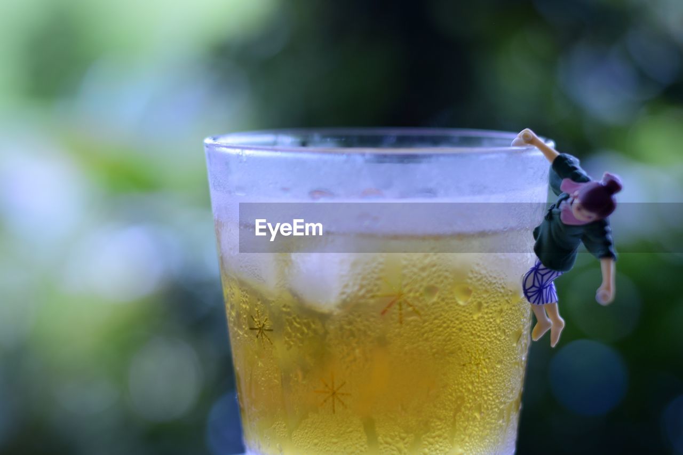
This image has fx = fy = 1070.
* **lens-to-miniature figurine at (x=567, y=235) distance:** 23 centimetres
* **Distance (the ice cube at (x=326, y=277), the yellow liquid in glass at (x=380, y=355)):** 2 centimetres
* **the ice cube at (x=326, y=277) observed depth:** 24 centimetres
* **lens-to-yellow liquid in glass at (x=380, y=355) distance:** 24 centimetres
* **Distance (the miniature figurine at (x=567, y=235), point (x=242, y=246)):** 8 centimetres
